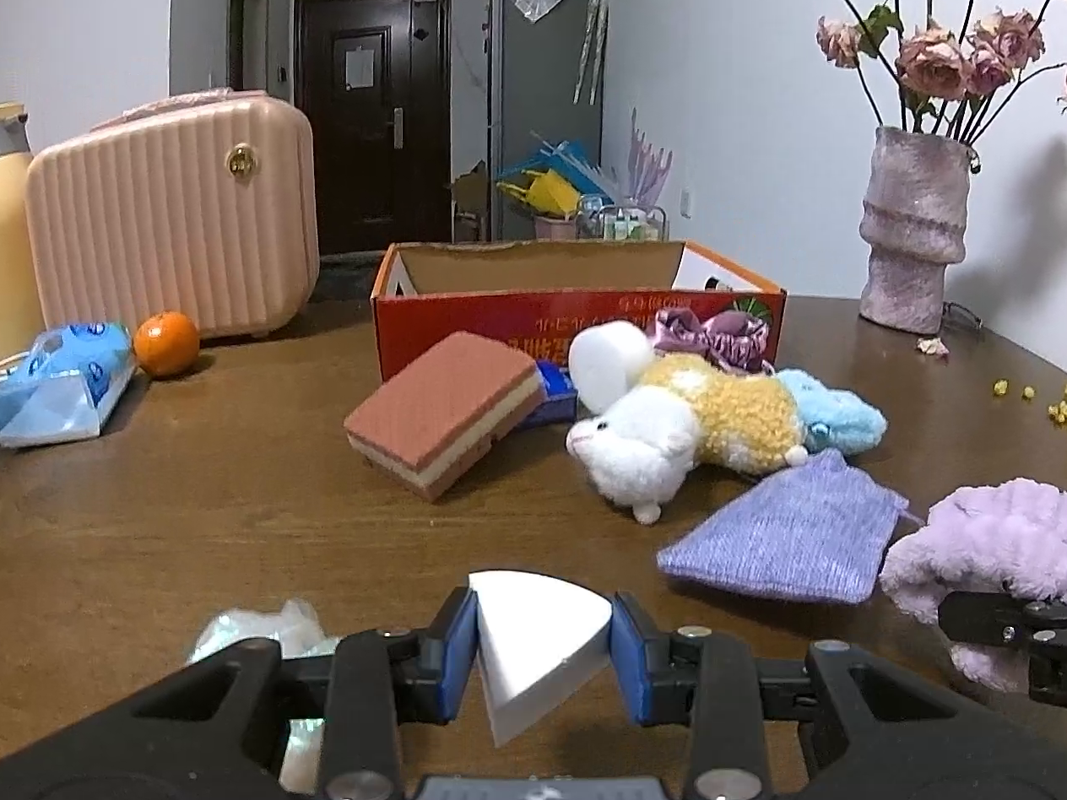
Q1. After a quarter turn clockwise, is the brown layered sponge near <457, 398> below or above the blue plush near <837, 421>?
a: below b: above
A1. b

Q2. From the camera's perspective, is 'to the right of the blue plush near <837, 421>' a wrong description of where the brown layered sponge near <457, 398> is?
a: yes b: no
A2. a

